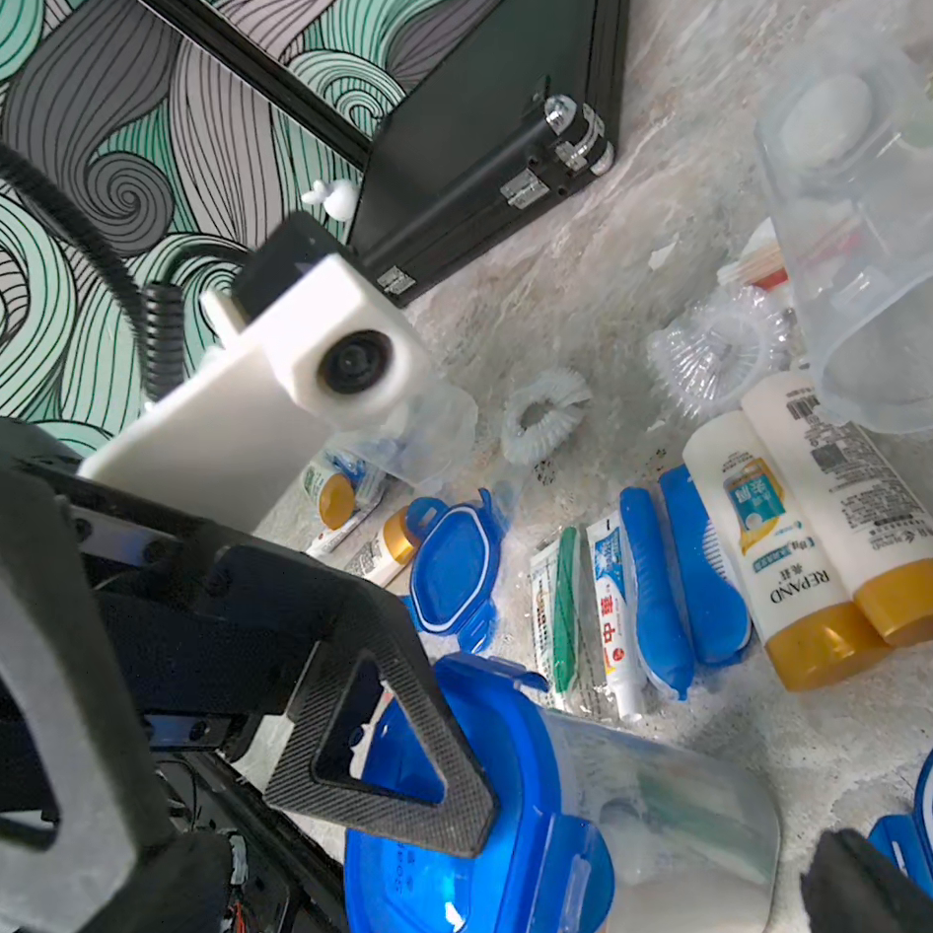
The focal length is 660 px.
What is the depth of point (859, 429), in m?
0.284
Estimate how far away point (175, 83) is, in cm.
78.6
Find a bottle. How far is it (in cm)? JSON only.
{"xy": [907, 576], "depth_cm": 23.4}
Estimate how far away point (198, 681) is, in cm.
18.4
